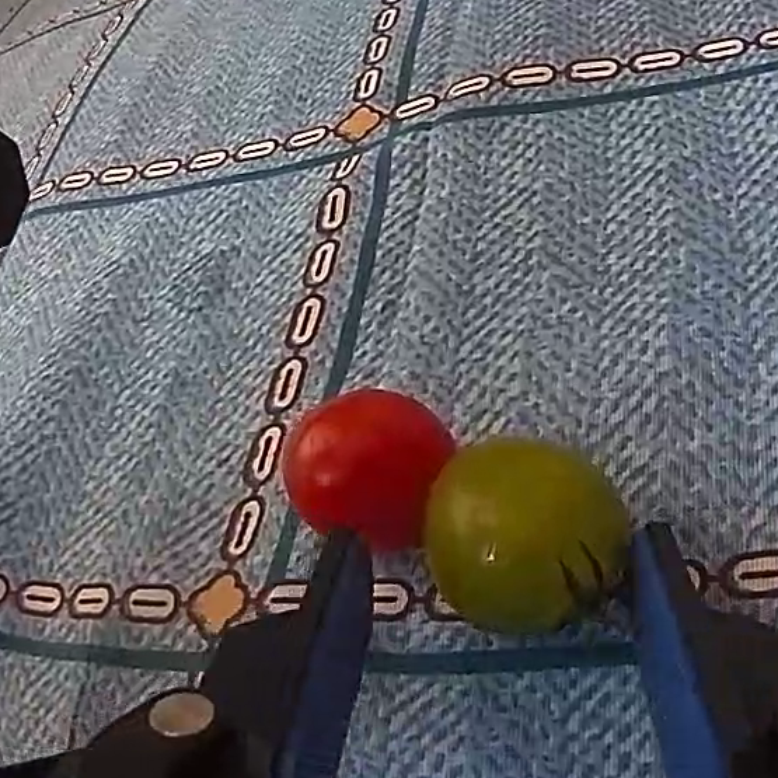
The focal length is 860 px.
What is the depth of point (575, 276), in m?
0.17
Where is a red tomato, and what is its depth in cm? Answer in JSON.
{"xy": [363, 457], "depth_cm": 13.0}
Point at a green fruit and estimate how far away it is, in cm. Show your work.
Position in the image: (526, 533)
Opposite edges: (425, 534), (630, 534)
Size in the image = 630 - 425 = 205 px
Physical size ≈ 2.9 cm
Distance from the camera = focal length * physical size / size in the image = 860 * 2.9 / 205 = 12.2 cm
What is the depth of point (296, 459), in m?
0.13
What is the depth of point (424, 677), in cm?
12.9
